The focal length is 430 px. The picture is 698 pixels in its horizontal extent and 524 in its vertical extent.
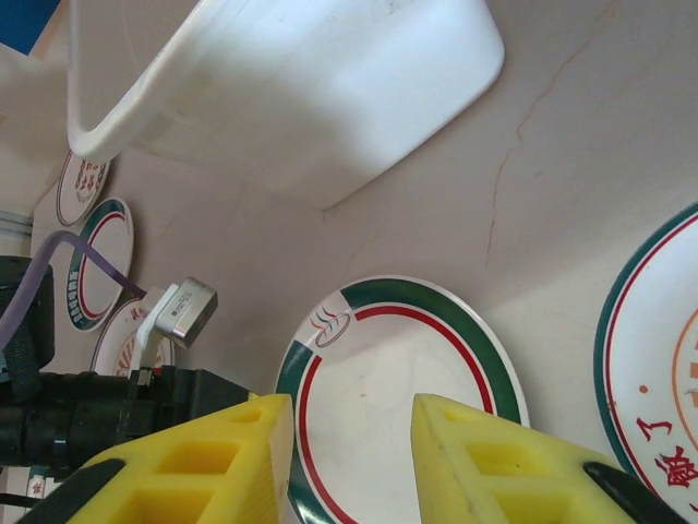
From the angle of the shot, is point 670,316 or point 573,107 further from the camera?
point 573,107

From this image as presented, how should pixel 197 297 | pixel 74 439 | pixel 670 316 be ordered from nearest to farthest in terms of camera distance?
pixel 670 316
pixel 74 439
pixel 197 297

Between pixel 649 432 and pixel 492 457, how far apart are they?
16.5cm

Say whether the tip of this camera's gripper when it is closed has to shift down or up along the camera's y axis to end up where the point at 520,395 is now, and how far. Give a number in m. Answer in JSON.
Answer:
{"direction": "down", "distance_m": 0.034}

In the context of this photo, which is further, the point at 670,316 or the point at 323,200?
the point at 323,200

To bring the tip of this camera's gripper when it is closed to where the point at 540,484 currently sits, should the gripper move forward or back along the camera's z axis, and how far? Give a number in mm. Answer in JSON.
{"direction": "back", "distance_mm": 36}

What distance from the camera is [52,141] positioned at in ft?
2.341

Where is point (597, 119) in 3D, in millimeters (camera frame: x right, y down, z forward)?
(138, -79, 235)

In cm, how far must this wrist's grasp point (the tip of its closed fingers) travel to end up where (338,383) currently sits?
21.7

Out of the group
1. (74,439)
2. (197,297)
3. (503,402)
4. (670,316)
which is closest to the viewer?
(670,316)

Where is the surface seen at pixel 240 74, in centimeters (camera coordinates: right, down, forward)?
(-4.9, -8.7, 19.8)

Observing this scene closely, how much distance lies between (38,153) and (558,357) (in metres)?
0.851

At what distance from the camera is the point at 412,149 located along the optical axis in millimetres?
301

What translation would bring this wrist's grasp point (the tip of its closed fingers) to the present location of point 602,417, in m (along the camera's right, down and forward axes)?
(0.115, 0.037, 0.099)

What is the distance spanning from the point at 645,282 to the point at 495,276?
7.5 centimetres

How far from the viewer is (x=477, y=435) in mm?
72

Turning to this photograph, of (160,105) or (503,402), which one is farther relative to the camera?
(503,402)

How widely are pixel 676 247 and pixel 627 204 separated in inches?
1.37

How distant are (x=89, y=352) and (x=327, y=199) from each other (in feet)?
1.409

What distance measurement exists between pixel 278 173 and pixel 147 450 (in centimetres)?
23.3

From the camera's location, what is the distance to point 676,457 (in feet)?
0.589

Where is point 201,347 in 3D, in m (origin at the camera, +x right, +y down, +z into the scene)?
(-0.141, 0.083, 0.413)

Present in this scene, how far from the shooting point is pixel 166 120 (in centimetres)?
20.8

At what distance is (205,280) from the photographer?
43.1cm

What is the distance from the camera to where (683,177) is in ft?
0.673

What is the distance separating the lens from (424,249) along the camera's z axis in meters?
0.285

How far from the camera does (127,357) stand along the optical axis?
1.600 ft
